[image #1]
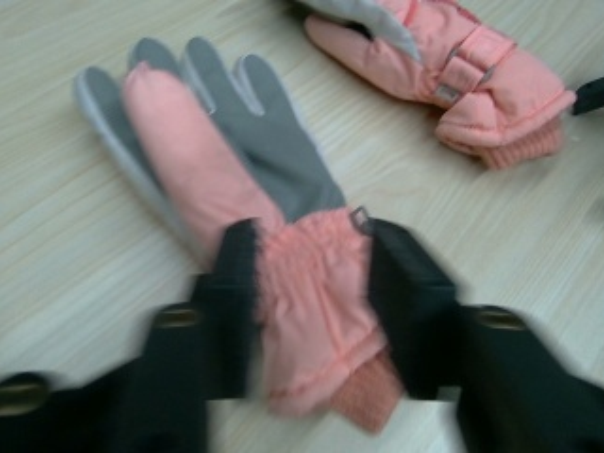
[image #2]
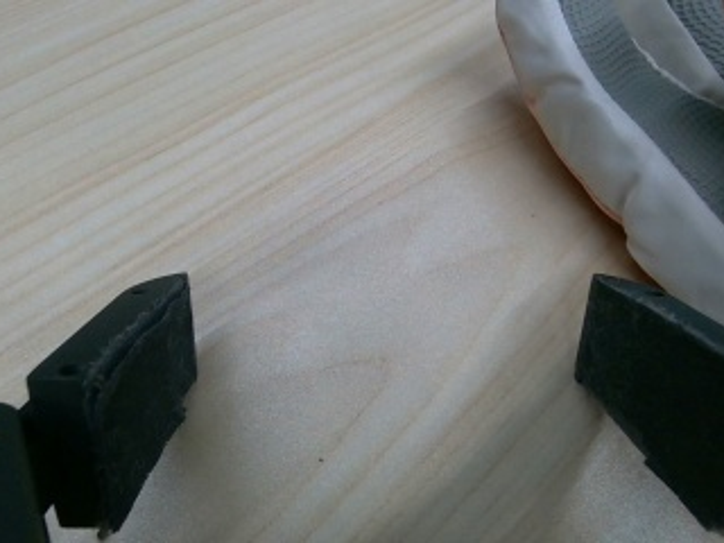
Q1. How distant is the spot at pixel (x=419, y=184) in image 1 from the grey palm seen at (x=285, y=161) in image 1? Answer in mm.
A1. 93 mm

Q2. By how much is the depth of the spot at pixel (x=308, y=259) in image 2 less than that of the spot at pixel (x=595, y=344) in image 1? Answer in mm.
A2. 116 mm

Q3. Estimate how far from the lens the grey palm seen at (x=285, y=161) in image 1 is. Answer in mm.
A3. 212 mm

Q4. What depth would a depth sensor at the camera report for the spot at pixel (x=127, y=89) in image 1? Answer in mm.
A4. 188 mm

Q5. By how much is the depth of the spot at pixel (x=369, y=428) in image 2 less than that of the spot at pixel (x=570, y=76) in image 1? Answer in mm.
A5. 230 mm

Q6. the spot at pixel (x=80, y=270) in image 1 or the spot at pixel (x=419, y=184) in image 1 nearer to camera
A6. the spot at pixel (x=80, y=270) in image 1

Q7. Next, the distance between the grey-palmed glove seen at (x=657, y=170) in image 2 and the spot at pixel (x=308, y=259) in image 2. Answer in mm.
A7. 73 mm

